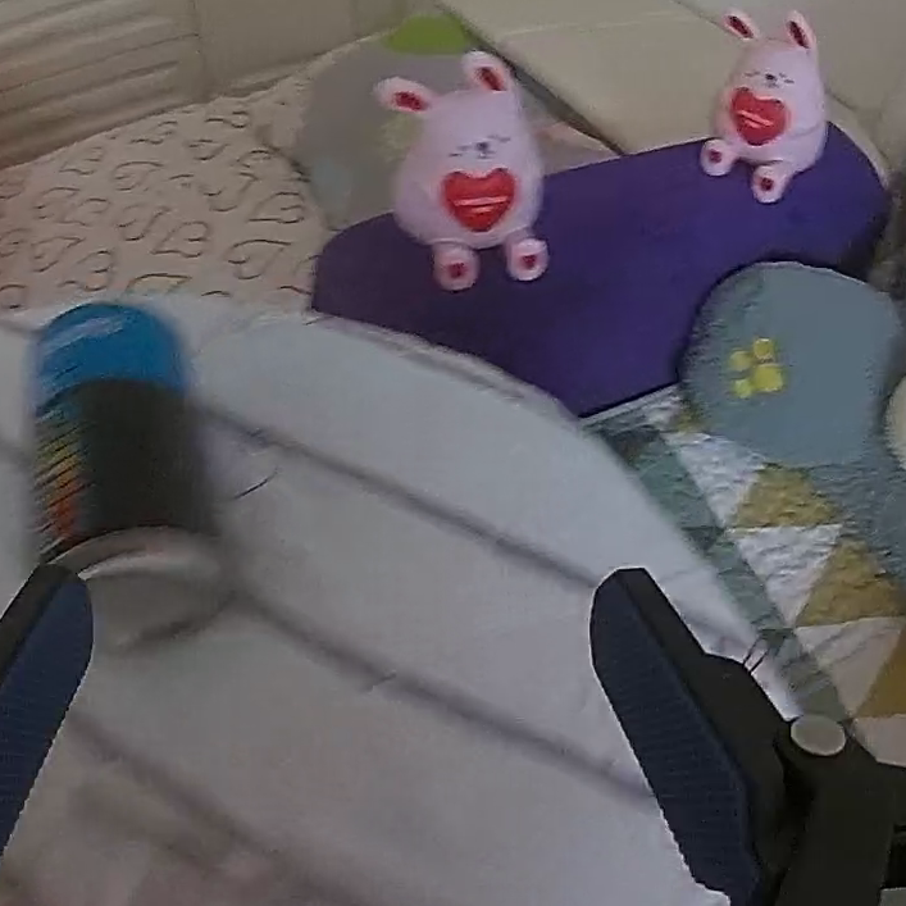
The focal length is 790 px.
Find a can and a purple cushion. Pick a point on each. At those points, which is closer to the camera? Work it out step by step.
Can: pixel (121, 488), depth: about 22.8 cm
Purple cushion: pixel (647, 233), depth: about 61.7 cm
Compare the depths: 22.8 < 61.7
Closer to the camera: can
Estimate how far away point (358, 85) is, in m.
1.15
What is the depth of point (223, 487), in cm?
29.6
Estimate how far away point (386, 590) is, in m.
0.26
